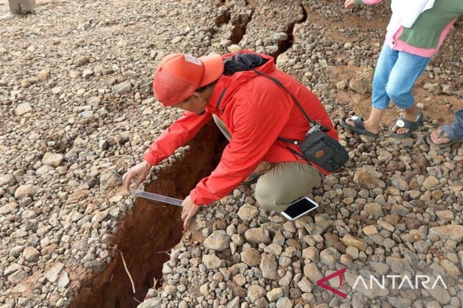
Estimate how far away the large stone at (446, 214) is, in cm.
226.6
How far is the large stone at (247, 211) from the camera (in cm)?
233.4
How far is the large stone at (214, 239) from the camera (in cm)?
218.4
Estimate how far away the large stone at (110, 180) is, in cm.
255.9
